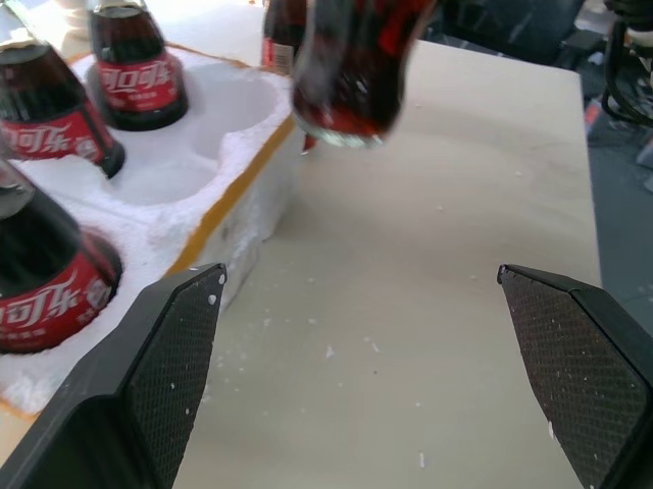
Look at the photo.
Where in the image do you see an empty well, and how far from the camera (in centimetres)?
=> column 208, row 113, 29.6 cm
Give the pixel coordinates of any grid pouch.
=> I can't find the grid pouch in this picture.
Which is further into the scene, pixel column 151, row 430 or pixel column 587, row 194? Use a full sentence.
=> Of pixel column 151, row 430 and pixel column 587, row 194, the one farther from the camera is pixel column 587, row 194.
Taking depth into account, what's the distance between pixel column 265, row 178 and pixel column 194, row 335? Use a full sentence.
=> The distance of pixel column 265, row 178 from pixel column 194, row 335 is about 19.8 cm.
